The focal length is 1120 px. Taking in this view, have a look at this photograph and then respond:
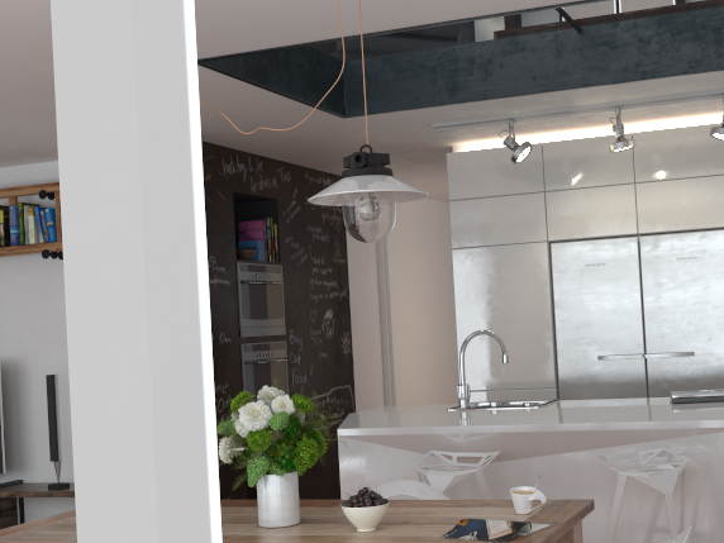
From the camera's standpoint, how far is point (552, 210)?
273 inches

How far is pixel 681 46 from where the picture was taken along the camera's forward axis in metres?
5.44

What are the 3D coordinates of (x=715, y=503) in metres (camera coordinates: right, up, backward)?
(1.51, -0.99, -4.67)

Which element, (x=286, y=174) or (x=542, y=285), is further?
(x=286, y=174)

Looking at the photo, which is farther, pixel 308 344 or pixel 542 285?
pixel 308 344

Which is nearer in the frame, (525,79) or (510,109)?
(525,79)

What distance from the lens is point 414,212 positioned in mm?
9920

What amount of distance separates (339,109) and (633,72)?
62.0 inches

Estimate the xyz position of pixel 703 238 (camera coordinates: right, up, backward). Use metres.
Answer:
(2.03, 0.20, -6.57)

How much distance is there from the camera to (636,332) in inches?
264

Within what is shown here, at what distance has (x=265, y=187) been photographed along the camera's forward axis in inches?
292

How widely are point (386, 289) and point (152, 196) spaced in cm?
825

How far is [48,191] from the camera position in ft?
23.2

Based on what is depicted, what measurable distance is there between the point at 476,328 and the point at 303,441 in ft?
12.2

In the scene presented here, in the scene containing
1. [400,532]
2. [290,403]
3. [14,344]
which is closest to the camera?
[400,532]

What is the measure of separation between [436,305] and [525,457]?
17.1 ft

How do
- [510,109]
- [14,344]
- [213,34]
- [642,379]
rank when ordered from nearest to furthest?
[213,34] < [510,109] < [642,379] < [14,344]

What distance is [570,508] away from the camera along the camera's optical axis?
3516 millimetres

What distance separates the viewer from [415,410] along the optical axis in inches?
229

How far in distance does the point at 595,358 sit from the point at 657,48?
210 centimetres

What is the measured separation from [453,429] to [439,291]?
5.29 metres

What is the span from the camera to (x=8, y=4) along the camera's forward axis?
3.93 meters

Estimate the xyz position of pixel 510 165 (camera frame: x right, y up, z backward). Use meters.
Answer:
(0.94, 0.67, -7.05)
